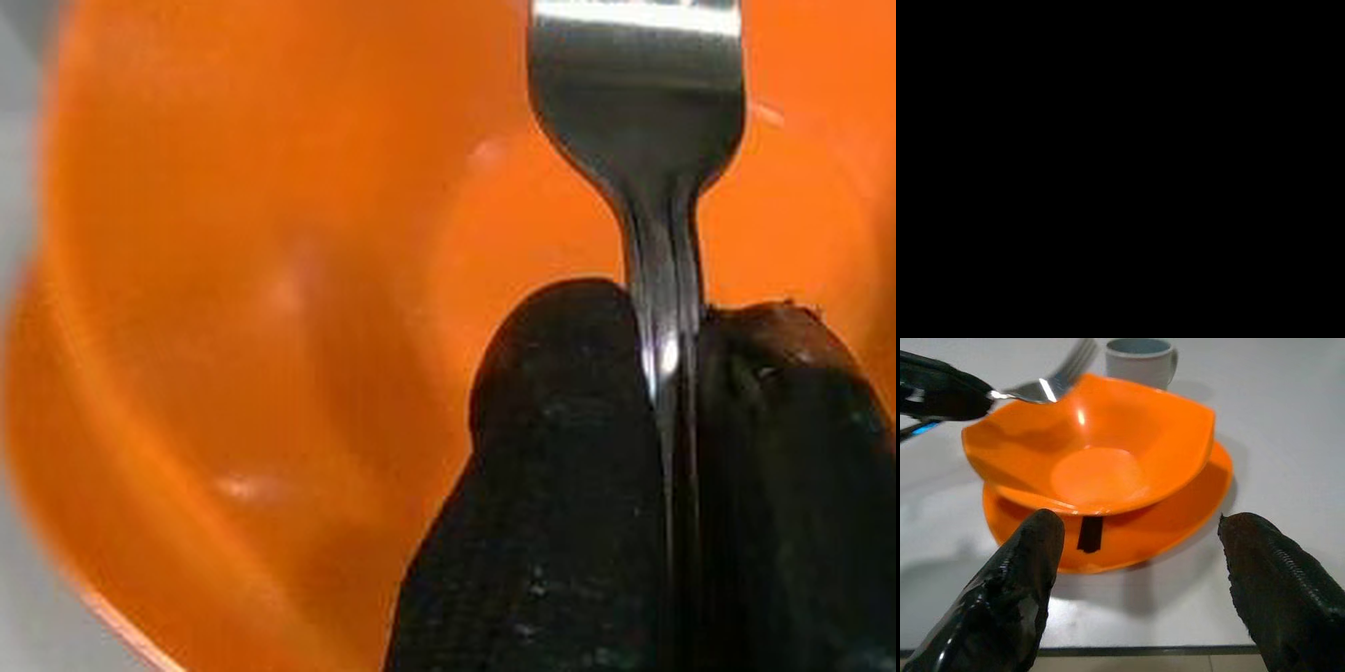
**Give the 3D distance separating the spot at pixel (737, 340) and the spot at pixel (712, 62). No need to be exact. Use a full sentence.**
Taking depth into account, the spot at pixel (737, 340) and the spot at pixel (712, 62) are 0.05 m apart.

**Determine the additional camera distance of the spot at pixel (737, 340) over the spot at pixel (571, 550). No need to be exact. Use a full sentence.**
Taking the spot at pixel (571, 550) as the reference, the spot at pixel (737, 340) is farther away by 0.02 m.

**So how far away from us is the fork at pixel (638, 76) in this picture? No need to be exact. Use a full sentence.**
From where the picture was taken, the fork at pixel (638, 76) is about 0.12 m away.

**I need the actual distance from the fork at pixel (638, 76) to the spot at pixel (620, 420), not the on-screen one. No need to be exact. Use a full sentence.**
From the fork at pixel (638, 76) to the spot at pixel (620, 420) it is 0.06 m.

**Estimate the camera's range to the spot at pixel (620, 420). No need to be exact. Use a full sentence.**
The spot at pixel (620, 420) is at a depth of 0.07 m.

